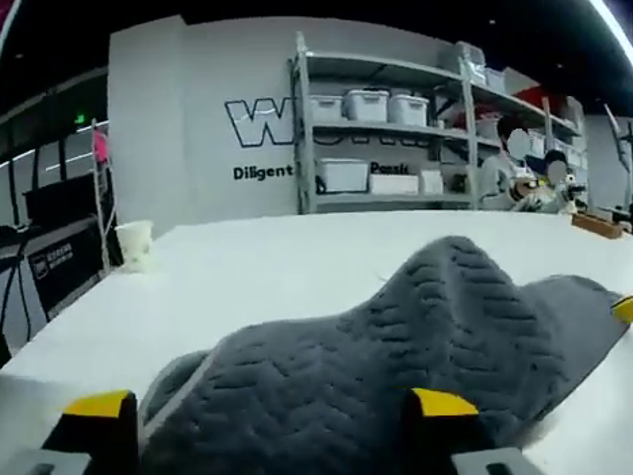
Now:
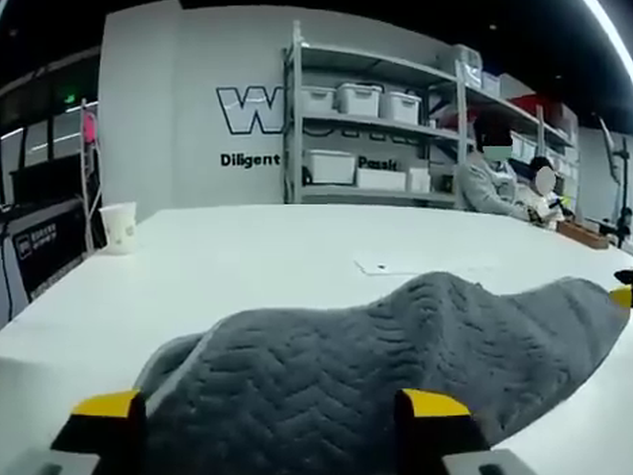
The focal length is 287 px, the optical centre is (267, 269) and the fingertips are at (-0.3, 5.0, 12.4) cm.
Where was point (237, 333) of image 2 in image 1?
[242, 350]
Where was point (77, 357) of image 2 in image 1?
[95, 376]
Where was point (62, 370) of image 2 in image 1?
[78, 387]
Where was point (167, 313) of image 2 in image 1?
[184, 329]
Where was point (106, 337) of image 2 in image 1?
[123, 355]
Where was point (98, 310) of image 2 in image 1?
[115, 329]
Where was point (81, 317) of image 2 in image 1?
[99, 336]
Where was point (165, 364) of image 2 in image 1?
[170, 383]
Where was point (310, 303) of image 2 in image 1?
[317, 313]
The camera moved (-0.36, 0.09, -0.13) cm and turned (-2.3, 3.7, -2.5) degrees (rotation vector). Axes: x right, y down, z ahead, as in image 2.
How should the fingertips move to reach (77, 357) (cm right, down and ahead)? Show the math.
Same point in image 1: (95, 376)
Lens distortion: too large to triangulate
Depth by eye ~ 20.1 cm
Right of the camera ~ -16.6 cm
Down from the camera ~ 7.8 cm
From the fingertips = (right, down, depth) - fingertips = (-16.6, 7.8, 20.1) - (-0.3, 5.0, 12.4) = (-16.3, 2.8, 7.7) cm
If I closed now, would that point be between the fingertips? no
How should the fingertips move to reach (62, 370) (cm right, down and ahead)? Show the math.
Same point in image 1: (78, 387)
Lens distortion: too large to triangulate
Depth by eye ~ 18.4 cm
Right of the camera ~ -17.3 cm
Down from the camera ~ 8.5 cm
From the fingertips = (right, down, depth) - fingertips = (-17.3, 8.5, 18.4) - (-0.3, 5.0, 12.4) = (-17.0, 3.5, 6.0) cm
If I closed now, would that point be between the fingertips? no
